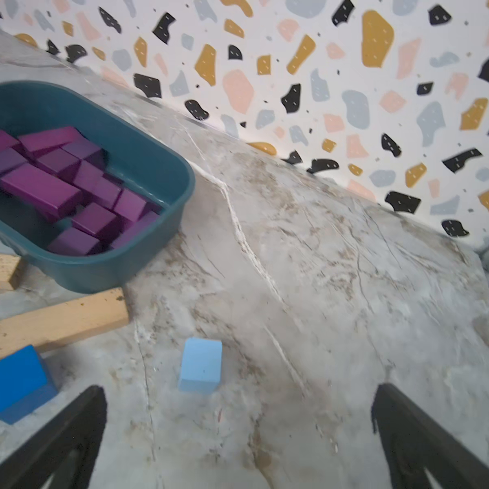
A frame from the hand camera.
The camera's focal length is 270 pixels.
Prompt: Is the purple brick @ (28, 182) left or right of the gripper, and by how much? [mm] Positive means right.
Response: -197

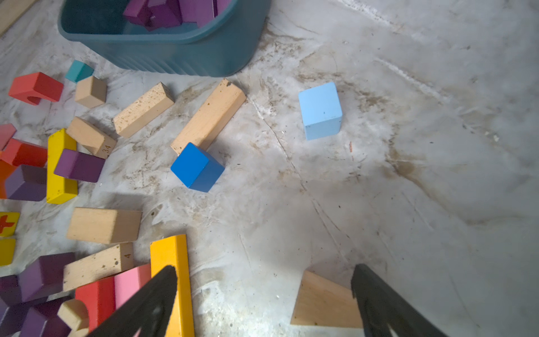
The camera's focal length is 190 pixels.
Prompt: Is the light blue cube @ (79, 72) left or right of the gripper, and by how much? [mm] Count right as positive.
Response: -275

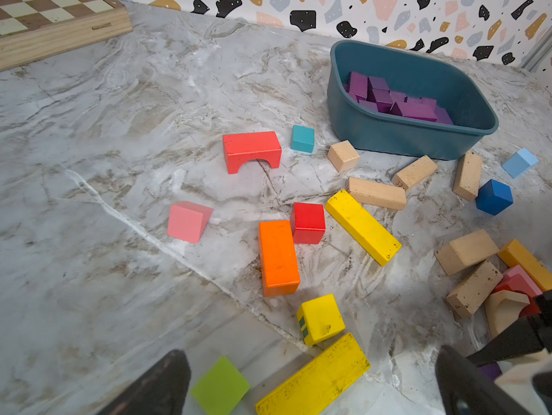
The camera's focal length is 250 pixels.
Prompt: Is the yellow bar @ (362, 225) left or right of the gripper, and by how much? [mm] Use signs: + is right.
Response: 52

